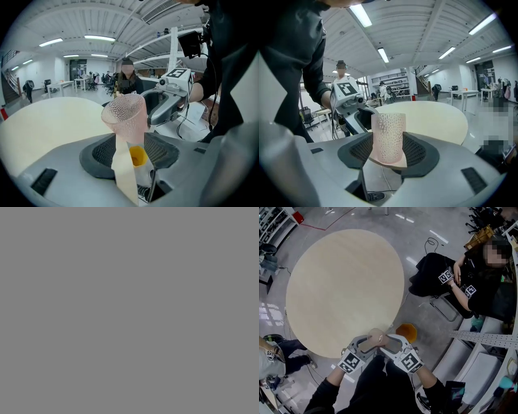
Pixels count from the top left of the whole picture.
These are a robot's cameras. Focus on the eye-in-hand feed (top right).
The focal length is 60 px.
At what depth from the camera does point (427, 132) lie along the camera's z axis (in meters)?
0.25

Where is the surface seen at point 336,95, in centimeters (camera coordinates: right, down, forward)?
(-12.7, -1.5, 12.7)

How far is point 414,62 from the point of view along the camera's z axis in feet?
11.26

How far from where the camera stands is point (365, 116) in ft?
0.65

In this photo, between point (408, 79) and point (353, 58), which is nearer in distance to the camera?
point (353, 58)

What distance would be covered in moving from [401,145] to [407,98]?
420.7 centimetres

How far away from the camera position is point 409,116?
1.557ft

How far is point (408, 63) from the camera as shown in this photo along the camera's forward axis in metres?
3.73

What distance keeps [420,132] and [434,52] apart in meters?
4.21

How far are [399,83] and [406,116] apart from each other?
3.70 meters

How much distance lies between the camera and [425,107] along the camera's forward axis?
61.3cm

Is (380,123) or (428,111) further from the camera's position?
(428,111)

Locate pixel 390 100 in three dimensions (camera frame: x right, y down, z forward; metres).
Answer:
(0.149, -0.066, 3.057)

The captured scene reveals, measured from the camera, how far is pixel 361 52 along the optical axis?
83.57 inches

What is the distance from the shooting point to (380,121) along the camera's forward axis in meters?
0.11

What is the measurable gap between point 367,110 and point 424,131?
283 millimetres

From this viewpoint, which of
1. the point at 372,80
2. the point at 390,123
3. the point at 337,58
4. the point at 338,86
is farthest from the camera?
the point at 372,80
